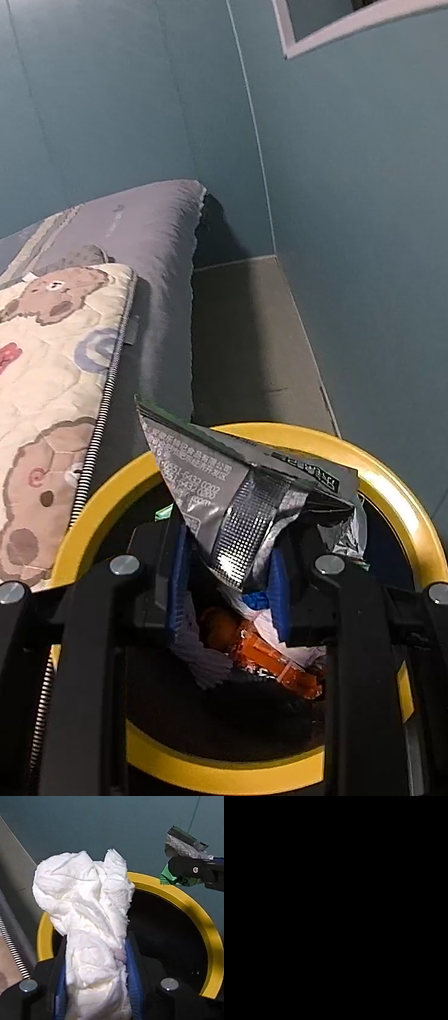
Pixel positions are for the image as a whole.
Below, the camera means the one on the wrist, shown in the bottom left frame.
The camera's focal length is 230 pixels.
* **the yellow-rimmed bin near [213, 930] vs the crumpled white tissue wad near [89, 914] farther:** The yellow-rimmed bin.
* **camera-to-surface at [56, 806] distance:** 0.801 meters.
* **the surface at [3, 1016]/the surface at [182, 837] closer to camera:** The surface at [3, 1016].
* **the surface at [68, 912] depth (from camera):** 0.122 meters.
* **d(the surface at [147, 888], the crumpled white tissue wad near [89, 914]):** 0.299 meters.
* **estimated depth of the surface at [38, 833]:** 1.039 meters.
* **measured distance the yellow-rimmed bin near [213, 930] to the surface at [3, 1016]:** 0.349 meters.
